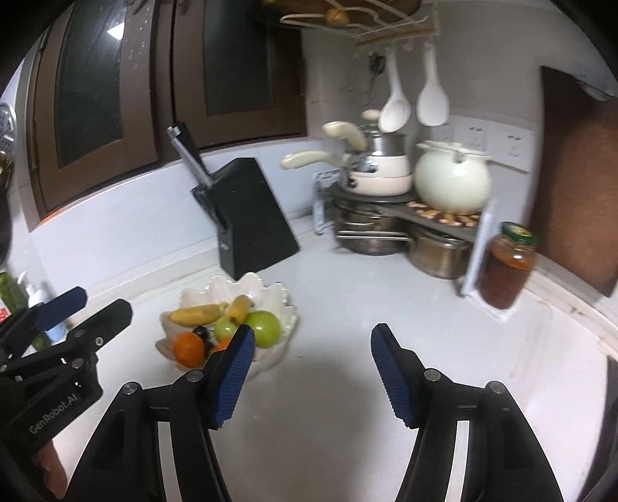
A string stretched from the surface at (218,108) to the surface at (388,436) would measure 0.690 m.
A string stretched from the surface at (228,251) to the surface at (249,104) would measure 0.379 m.
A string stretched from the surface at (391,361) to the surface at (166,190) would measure 0.506 m.
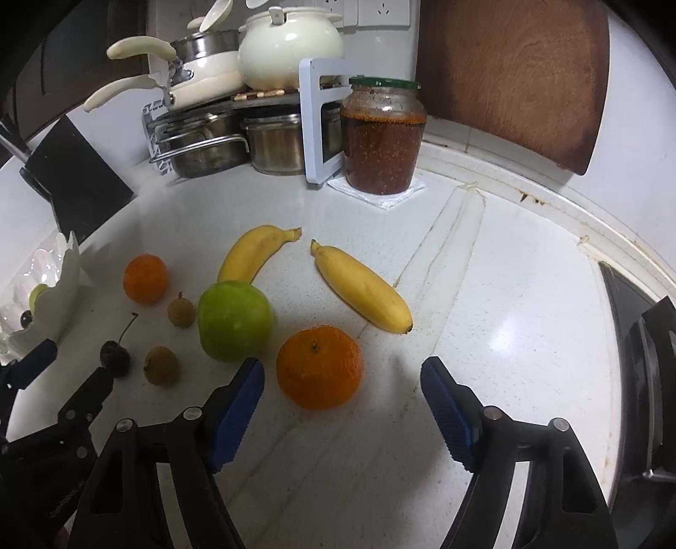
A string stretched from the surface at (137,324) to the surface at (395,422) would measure 0.223 m.
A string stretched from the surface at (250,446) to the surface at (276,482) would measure 0.026 m.
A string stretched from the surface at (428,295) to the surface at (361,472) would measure 0.140 m.
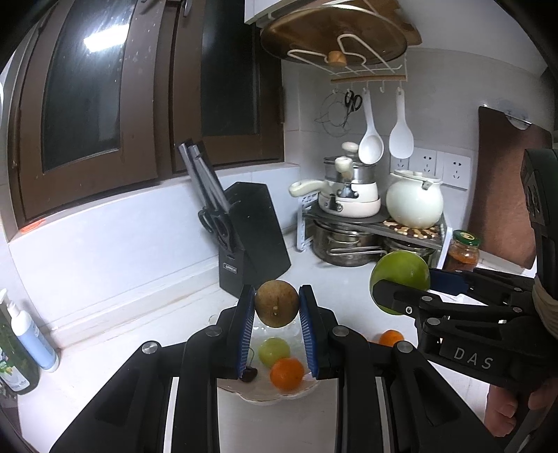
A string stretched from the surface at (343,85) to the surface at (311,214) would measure 0.398 m.
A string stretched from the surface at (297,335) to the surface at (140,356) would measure 0.309 m.
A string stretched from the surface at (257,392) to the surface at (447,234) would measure 0.458 m.
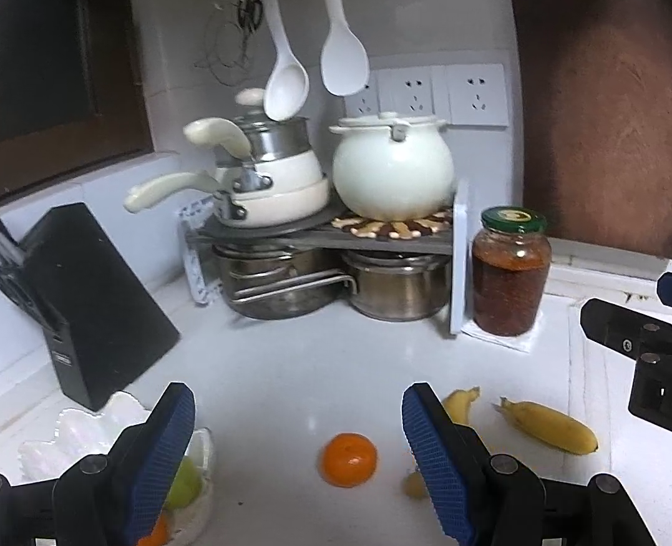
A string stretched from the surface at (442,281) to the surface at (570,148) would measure 0.261 m.
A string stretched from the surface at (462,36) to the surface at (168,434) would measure 0.574 m.
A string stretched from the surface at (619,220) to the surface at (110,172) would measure 0.732 m.
